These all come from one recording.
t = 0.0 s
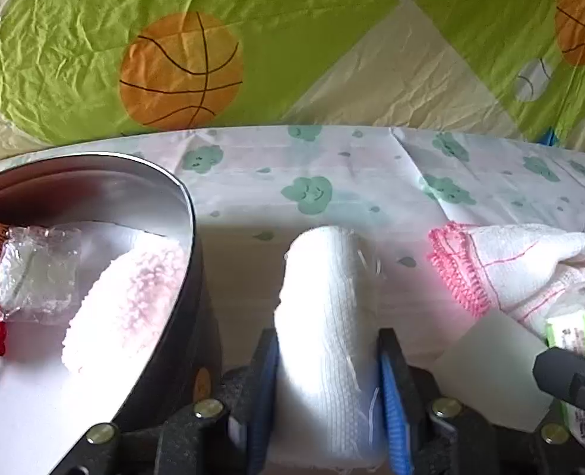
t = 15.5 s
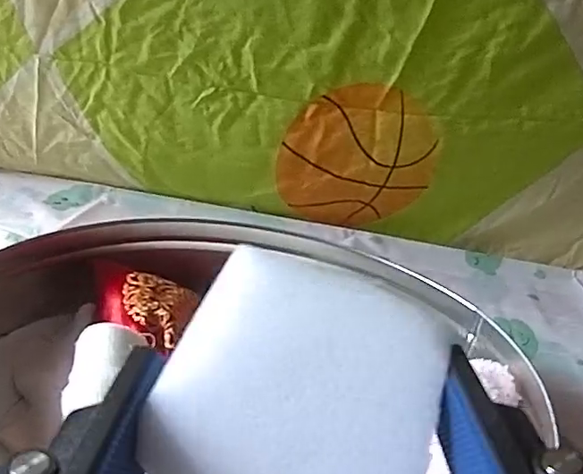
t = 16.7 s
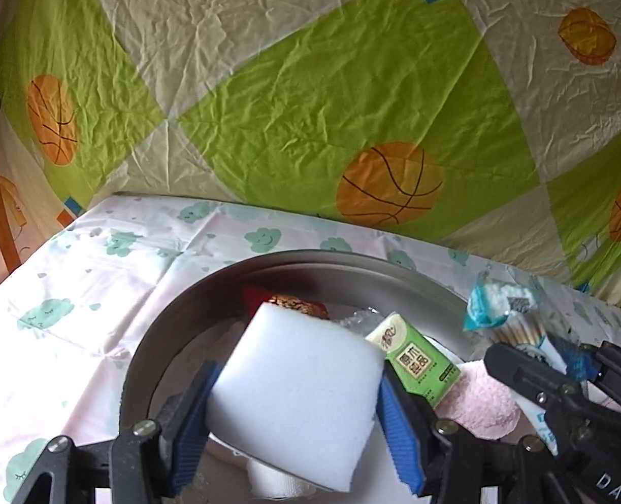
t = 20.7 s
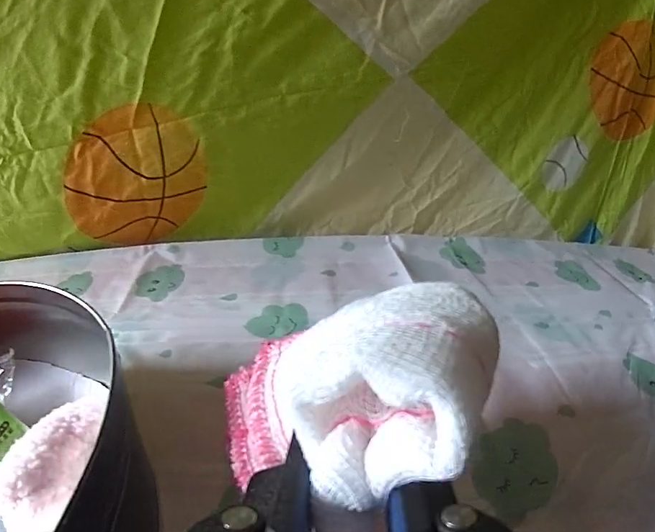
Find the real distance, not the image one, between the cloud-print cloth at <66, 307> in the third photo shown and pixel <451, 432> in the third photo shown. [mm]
320
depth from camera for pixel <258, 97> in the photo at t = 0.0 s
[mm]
400
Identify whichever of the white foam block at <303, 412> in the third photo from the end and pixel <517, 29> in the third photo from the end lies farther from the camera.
pixel <517, 29> in the third photo from the end
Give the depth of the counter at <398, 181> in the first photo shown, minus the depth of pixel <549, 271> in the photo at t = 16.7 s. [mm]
-158
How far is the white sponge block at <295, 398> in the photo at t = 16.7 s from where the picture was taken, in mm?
90
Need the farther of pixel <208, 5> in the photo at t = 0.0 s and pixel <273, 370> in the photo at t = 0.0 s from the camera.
pixel <208, 5> in the photo at t = 0.0 s
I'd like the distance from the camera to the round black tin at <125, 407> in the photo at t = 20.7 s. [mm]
149
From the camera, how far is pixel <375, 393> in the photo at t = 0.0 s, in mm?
94
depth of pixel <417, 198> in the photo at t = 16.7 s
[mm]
425
